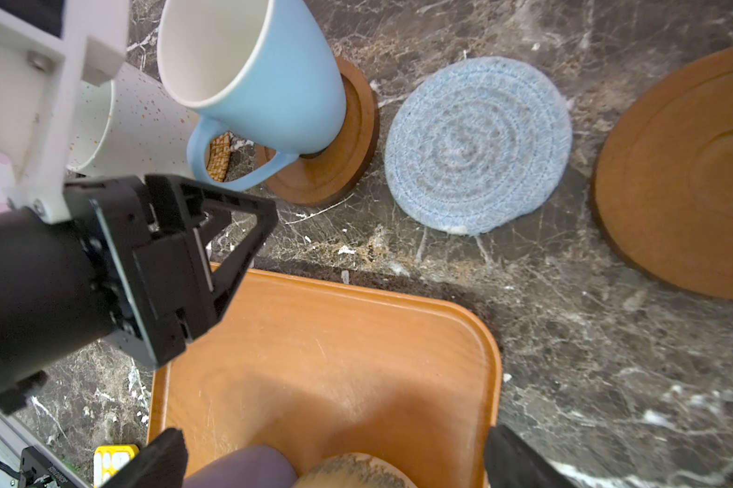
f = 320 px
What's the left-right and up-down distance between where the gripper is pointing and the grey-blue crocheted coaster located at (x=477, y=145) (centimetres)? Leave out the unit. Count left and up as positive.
(-9.0, 6.3)
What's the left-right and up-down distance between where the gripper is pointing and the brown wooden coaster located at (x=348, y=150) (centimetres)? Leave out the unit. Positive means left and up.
(-1.0, 5.5)
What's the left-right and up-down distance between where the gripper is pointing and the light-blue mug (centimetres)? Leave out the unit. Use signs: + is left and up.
(3.5, 10.0)
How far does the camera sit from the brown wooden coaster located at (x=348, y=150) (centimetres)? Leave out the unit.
23.6
